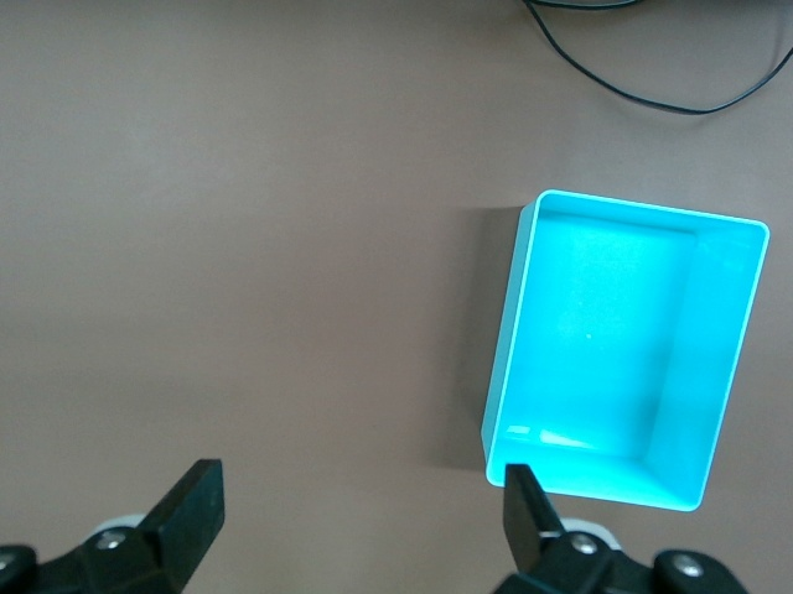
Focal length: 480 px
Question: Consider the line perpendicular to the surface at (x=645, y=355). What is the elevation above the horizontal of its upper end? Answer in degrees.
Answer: 88

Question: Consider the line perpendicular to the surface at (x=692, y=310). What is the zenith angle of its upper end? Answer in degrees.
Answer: 88

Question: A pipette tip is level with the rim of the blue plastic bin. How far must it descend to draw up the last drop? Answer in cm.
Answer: 11

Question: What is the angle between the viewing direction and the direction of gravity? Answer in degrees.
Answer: 8

